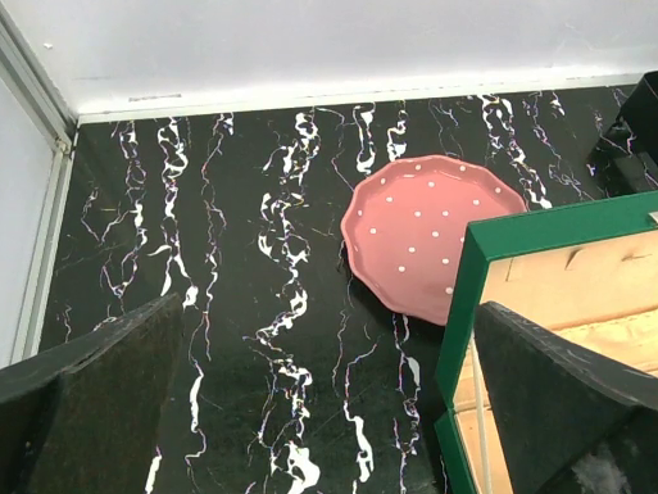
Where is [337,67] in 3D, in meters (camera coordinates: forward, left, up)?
(0.610, -0.011, 0.220)

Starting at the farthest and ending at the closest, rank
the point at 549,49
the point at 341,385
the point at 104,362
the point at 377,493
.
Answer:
the point at 549,49 > the point at 341,385 > the point at 377,493 > the point at 104,362

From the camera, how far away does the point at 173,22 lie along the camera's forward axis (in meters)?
0.54

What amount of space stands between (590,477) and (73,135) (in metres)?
0.66

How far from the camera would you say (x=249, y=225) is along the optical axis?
53.5cm

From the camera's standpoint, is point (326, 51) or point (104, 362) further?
point (326, 51)

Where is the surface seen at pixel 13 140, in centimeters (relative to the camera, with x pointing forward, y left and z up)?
(52.7, 33.3, 11.2)

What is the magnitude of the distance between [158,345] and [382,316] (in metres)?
0.37

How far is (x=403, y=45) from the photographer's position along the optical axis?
23.31 inches

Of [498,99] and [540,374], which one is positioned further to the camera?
[498,99]

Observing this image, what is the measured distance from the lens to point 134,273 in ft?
1.66

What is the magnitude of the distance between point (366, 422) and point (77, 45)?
50.2 cm

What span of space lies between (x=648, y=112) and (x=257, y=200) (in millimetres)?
443

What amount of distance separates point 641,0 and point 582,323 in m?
0.44

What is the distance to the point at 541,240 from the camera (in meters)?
0.27

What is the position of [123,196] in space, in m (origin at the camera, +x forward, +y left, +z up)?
(0.555, 0.227, 0.055)

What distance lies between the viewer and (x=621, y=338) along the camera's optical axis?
0.38 meters

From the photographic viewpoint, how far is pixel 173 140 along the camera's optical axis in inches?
23.44

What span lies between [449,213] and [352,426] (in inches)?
9.46

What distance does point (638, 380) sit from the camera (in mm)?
85

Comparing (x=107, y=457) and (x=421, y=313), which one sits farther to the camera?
(x=421, y=313)

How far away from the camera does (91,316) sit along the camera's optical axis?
0.48m

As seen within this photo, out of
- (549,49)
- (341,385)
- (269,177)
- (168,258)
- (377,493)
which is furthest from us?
(549,49)
